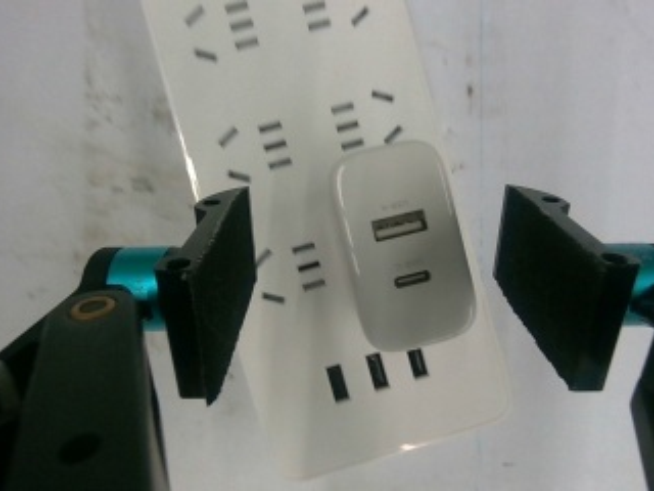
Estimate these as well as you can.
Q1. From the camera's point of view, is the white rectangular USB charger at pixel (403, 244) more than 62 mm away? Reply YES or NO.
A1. YES

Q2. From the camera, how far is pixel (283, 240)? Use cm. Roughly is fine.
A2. It's 15 cm away.

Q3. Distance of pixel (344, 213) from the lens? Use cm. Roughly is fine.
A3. 15 cm or so.

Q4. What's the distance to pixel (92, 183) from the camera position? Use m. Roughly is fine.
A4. 0.18 m or so.

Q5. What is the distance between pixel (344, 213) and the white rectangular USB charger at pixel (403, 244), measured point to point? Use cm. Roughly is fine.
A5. Around 2 cm, point to point.

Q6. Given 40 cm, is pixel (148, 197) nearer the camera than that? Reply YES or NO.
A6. YES

